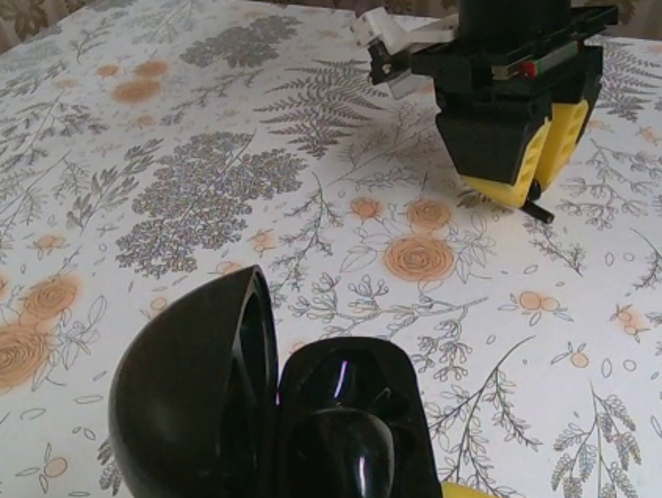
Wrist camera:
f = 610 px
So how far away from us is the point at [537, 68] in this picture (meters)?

0.294

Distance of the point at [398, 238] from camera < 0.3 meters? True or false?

false

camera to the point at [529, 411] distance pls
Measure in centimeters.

26.1

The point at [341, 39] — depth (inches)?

22.8

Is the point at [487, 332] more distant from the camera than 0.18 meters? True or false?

true

